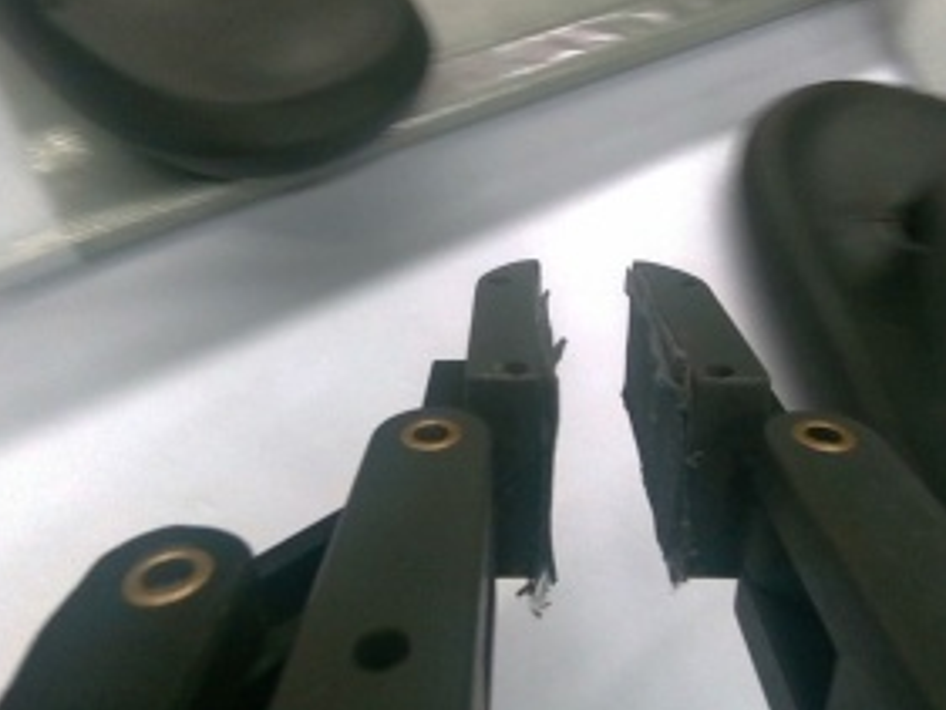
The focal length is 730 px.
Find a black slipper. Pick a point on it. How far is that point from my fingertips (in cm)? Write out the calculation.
Where the fingertips would meet: pixel (604, 349), depth ≈ 11.2 cm
Black slipper: pixel (233, 45), depth ≈ 17.3 cm
Ahead = object depth - fingertip depth = 17.3 - 11.2 = 6.1 cm
Right of the fingertips ≈ -8.3 cm
Down from the fingertips ≈ -7.2 cm
Straight-line distance = √(ahead² + right² + down²) = √(6.1² + (-8.3)² + (-7.2)²) = 12.6 cm
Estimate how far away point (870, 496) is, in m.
0.066
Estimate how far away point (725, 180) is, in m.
0.218
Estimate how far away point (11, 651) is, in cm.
12.6
